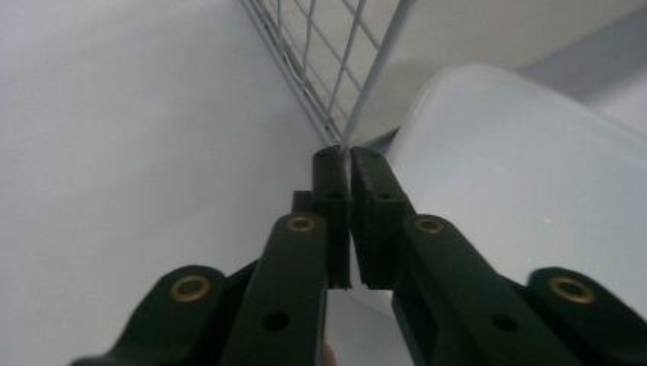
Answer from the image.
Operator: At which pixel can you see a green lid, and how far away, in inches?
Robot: I can't spot any green lid.
